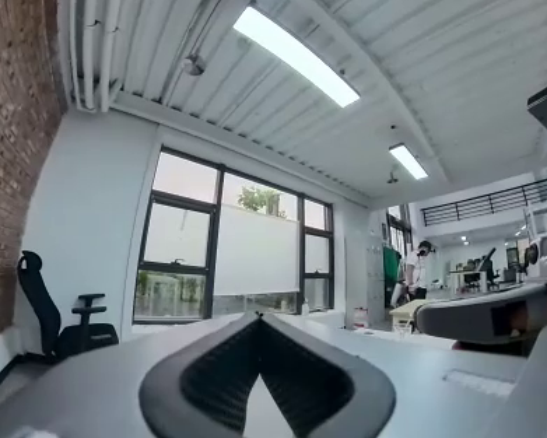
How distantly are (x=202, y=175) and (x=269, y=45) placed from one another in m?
1.94

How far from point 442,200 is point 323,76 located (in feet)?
16.81

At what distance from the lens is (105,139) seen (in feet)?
5.67

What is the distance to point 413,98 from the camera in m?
1.89

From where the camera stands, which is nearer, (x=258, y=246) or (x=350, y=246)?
(x=258, y=246)

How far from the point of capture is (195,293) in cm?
243.7

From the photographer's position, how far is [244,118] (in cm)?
238.7

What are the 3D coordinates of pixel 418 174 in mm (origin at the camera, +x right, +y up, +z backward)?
(2207, 652, -2835)

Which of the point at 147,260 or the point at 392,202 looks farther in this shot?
the point at 392,202

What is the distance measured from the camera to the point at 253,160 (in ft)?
9.72

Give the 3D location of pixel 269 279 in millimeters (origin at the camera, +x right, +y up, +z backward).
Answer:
(-58, -929, -3184)

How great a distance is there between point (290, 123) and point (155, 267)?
2.36 meters

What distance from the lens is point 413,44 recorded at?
1.29 m

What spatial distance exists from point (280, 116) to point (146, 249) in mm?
2204

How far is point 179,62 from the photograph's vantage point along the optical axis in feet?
5.07

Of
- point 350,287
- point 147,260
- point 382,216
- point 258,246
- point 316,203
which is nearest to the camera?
point 147,260

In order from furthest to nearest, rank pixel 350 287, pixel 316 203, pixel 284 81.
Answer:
pixel 316 203
pixel 350 287
pixel 284 81

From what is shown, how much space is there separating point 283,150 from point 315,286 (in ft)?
8.34

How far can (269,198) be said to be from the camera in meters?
3.48

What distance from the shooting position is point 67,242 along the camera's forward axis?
140.0cm

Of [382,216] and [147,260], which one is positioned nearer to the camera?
[147,260]

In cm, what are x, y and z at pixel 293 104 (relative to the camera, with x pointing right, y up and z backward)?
(23.2, 126.7, -214.5)

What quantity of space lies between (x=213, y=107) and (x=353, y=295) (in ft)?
12.35
